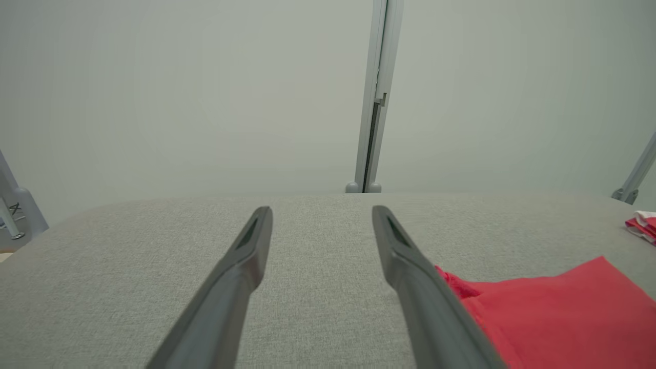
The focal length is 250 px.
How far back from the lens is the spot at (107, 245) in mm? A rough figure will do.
289 mm
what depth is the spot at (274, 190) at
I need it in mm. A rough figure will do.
743 mm
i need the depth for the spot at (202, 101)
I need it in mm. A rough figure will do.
613 mm
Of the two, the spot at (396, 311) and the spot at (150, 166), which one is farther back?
The spot at (150, 166)
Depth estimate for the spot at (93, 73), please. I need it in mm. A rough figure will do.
551 mm
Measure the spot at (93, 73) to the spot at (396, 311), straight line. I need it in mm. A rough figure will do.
791 mm
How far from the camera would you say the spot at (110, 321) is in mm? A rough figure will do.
200 mm
